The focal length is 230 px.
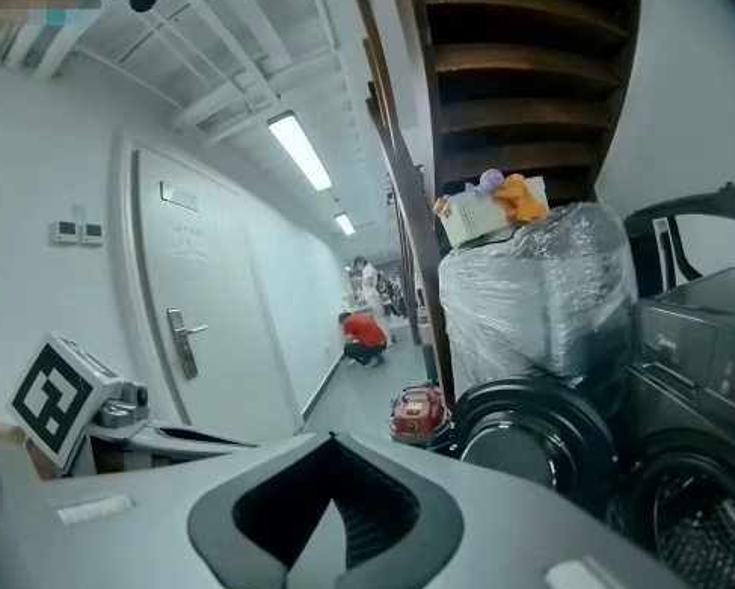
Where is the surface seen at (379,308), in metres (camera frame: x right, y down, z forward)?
(0.197, 0.228, 3.680)

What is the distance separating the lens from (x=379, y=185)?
132.09 inches

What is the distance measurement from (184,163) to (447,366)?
2068mm

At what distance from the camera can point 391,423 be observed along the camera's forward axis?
3.214ft

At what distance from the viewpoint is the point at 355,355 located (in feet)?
9.659

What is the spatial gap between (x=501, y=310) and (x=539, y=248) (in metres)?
0.196

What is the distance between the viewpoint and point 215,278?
1169 mm

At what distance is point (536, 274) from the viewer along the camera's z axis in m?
0.512

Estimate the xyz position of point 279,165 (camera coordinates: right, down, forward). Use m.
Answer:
(-0.913, -1.437, 2.248)

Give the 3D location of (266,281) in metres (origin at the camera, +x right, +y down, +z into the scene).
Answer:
(-0.846, -0.123, 1.805)

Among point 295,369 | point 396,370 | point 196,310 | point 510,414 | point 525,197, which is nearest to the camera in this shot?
point 510,414

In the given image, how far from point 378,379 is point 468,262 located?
202.8 centimetres

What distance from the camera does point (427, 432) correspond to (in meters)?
0.858

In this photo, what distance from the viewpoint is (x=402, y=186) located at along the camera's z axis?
1429 mm

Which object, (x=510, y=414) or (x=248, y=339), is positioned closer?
(x=510, y=414)

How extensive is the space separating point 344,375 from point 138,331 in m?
2.463

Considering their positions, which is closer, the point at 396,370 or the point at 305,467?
the point at 305,467

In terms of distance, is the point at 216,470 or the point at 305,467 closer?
the point at 216,470

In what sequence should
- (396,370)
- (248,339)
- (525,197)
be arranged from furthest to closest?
(396,370) > (248,339) > (525,197)

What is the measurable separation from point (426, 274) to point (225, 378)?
1.327m

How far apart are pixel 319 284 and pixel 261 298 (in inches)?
64.79

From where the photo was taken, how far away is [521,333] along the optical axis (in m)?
0.559

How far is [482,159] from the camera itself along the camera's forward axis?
43.35 inches
